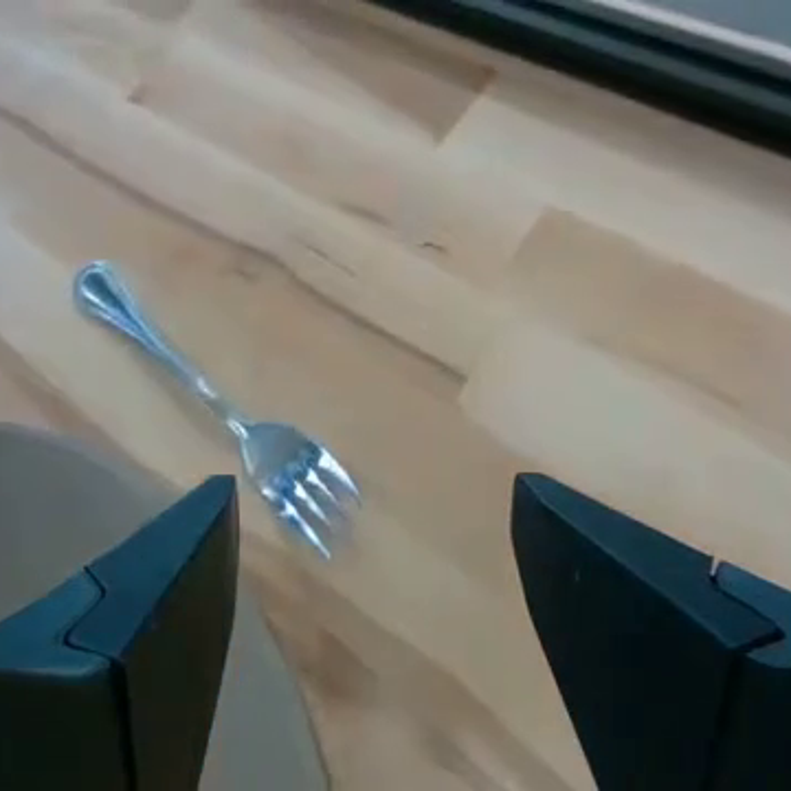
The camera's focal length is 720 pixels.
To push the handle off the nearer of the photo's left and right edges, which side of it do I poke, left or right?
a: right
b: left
a
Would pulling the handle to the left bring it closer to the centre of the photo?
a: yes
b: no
b
